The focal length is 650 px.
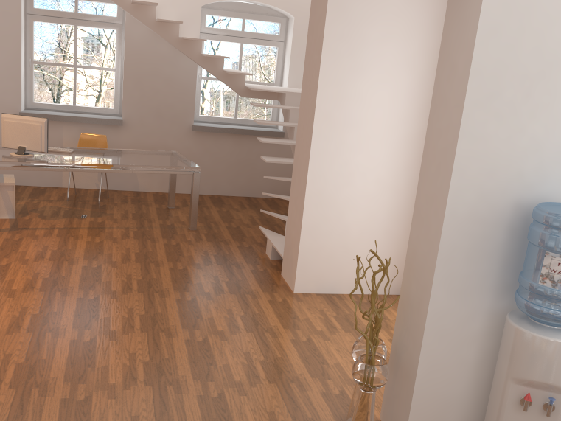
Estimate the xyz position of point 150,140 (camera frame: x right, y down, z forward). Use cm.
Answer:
(-182, -98, 920)

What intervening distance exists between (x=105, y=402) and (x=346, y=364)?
67.3 inches

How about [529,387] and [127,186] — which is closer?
[529,387]

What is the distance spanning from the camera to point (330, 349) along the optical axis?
4.84 metres

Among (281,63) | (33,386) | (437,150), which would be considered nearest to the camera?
(437,150)

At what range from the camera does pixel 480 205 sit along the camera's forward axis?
3.34 m

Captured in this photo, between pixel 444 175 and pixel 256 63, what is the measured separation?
8470 millimetres

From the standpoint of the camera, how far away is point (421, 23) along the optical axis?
5587mm

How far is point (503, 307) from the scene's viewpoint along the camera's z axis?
11.6 ft

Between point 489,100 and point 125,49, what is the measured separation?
21.7ft

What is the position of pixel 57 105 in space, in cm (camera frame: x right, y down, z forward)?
(-310, -146, 911)

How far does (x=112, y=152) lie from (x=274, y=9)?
337cm

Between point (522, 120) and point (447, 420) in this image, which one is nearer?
point (522, 120)

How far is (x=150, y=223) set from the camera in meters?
7.72

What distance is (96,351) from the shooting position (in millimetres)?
4415

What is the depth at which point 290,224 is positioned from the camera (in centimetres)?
614

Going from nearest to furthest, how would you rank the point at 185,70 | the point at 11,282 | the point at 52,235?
1. the point at 11,282
2. the point at 52,235
3. the point at 185,70

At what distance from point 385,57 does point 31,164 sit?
3.74 m

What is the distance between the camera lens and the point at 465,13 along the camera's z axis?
322cm

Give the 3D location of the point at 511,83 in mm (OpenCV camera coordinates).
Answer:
(1123, -614, 3218)

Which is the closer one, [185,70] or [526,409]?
[526,409]

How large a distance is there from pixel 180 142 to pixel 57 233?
281 centimetres

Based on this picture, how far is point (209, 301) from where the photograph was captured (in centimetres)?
553
